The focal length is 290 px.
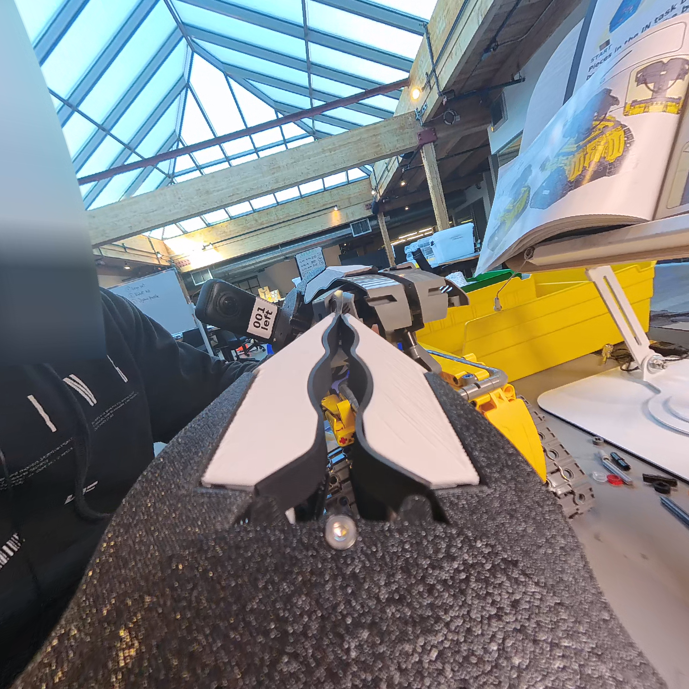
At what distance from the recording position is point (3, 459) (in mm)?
216

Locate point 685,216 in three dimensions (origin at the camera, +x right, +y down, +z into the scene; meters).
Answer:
(0.196, -0.073, 0.166)

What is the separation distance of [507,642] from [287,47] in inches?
272.91

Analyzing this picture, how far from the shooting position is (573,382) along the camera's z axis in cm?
33.5

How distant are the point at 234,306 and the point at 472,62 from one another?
592.8 cm

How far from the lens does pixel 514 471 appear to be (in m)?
0.066

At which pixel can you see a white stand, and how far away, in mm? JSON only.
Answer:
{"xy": [615, 402], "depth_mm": 280}

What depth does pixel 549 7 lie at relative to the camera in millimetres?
3615

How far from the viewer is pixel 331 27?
4416mm

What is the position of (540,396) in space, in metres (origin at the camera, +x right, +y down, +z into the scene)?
(0.223, 0.059, 0.328)

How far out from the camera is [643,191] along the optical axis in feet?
0.616

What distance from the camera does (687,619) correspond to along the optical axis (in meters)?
0.131

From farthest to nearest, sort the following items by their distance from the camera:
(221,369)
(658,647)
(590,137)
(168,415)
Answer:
1. (221,369)
2. (168,415)
3. (590,137)
4. (658,647)

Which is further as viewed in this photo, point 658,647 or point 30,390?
point 30,390

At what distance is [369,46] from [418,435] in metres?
6.707

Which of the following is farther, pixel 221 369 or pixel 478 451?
pixel 221 369

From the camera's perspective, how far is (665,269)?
9.912ft

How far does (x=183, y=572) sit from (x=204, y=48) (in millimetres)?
7316
